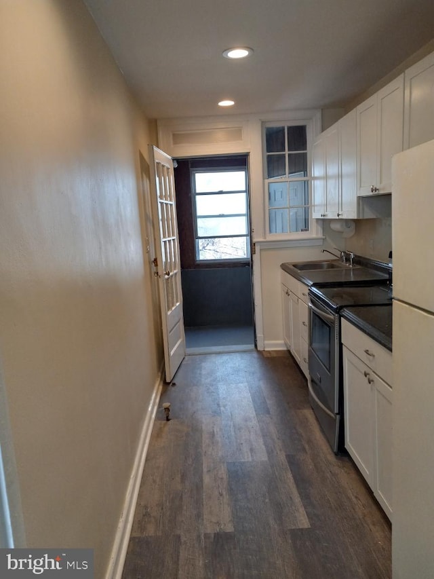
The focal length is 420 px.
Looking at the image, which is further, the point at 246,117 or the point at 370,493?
the point at 246,117

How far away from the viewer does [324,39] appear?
2441 millimetres

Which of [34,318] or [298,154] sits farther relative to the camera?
[298,154]

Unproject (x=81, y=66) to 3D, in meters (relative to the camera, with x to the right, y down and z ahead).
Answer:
(-0.58, -0.94, 1.79)

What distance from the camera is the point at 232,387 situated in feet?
12.0

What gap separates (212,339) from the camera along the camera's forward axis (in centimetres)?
520

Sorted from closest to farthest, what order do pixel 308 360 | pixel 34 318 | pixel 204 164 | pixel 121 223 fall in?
pixel 34 318 < pixel 121 223 < pixel 308 360 < pixel 204 164

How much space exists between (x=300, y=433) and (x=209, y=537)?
1070mm

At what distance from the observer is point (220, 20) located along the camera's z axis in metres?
2.15

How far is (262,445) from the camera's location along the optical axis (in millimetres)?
2689

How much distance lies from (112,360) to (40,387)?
0.92 m

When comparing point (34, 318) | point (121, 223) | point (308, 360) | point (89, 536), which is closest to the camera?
point (34, 318)

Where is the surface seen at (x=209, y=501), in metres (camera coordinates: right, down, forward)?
(-0.04, 1.10, 2.20)

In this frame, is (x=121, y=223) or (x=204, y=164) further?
(x=204, y=164)

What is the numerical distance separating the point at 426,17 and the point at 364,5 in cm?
42

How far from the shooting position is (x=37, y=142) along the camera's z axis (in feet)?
4.01

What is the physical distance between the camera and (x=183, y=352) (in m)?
4.43

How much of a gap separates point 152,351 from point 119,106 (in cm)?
187

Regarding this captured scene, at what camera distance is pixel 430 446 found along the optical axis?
1.19 m

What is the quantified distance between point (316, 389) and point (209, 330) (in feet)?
9.25

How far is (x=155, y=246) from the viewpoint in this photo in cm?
364

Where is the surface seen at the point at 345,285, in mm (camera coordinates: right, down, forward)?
(927, -29, 3051)

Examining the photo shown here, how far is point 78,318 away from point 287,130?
3.53m
